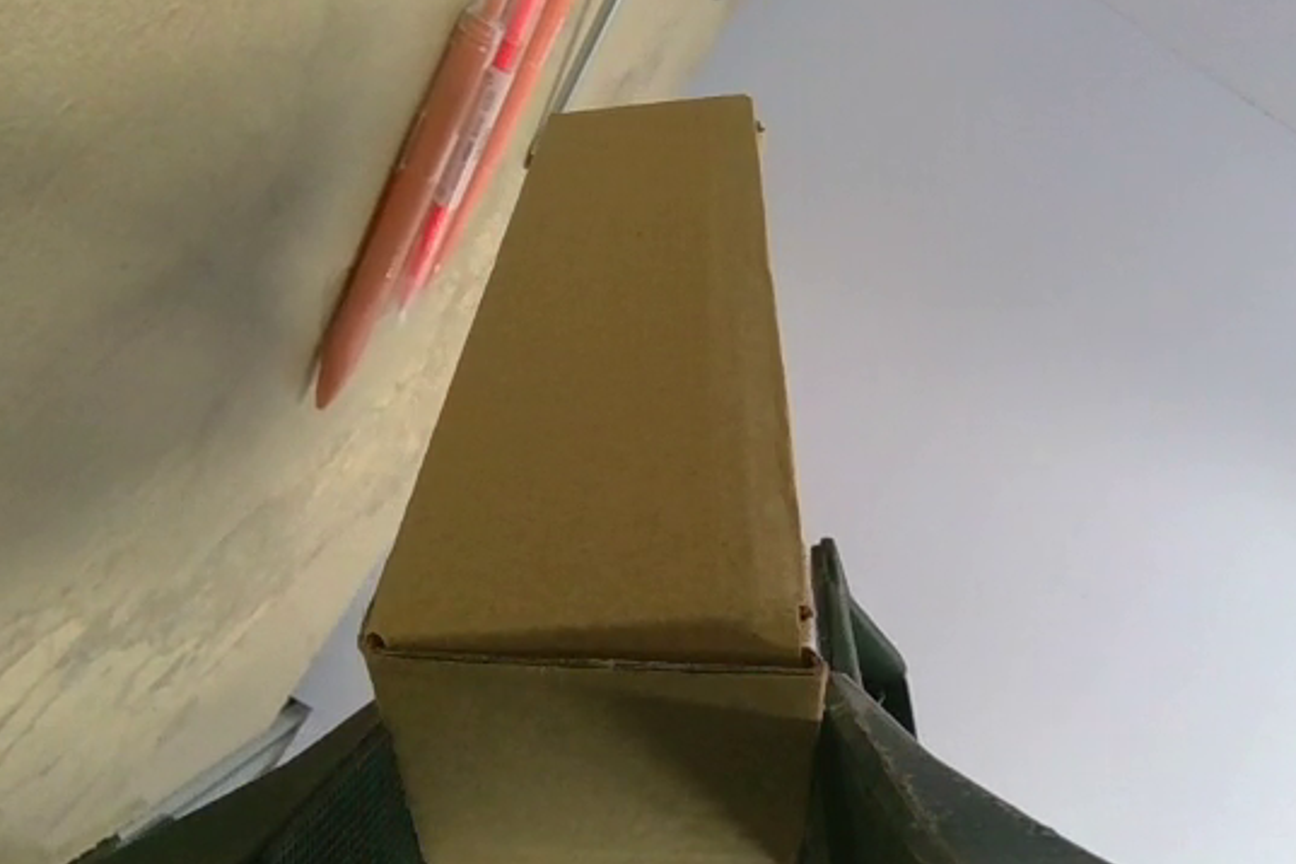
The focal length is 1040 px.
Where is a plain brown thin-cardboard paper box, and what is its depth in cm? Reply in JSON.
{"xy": [592, 660], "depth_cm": 11.2}
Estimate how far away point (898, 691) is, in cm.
26.9
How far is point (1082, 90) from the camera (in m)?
0.751
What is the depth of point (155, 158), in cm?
18.8
